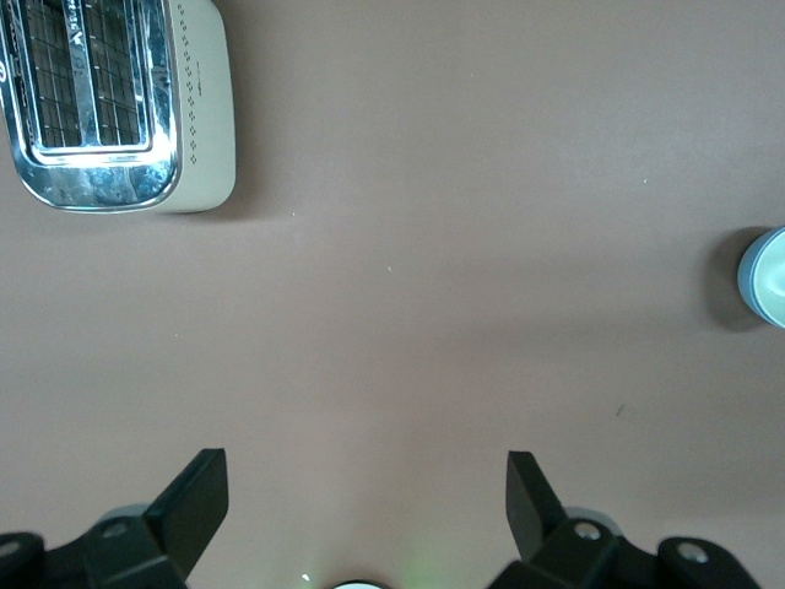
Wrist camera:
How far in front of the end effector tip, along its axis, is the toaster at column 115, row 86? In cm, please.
The toaster at column 115, row 86 is 28.7 cm ahead.
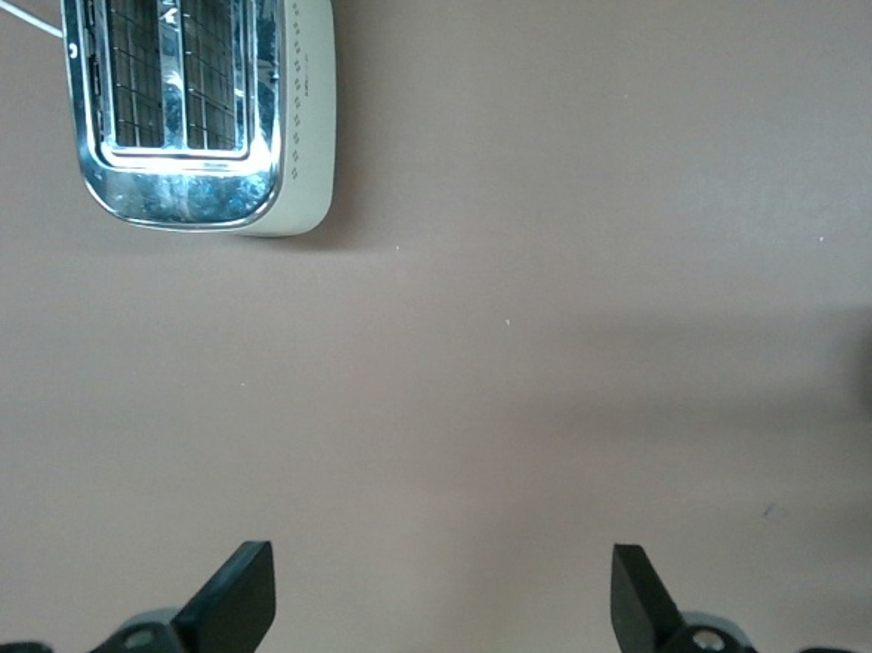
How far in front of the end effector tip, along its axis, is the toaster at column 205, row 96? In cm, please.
The toaster at column 205, row 96 is 28.1 cm ahead.
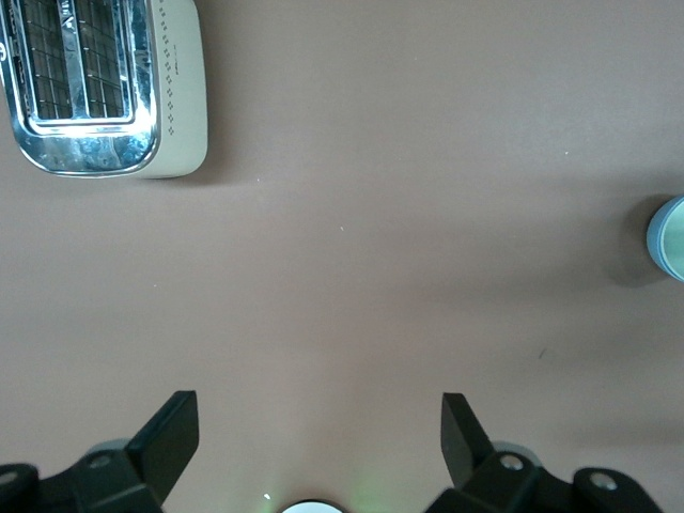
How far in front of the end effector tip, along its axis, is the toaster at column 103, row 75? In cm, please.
The toaster at column 103, row 75 is 28.3 cm ahead.
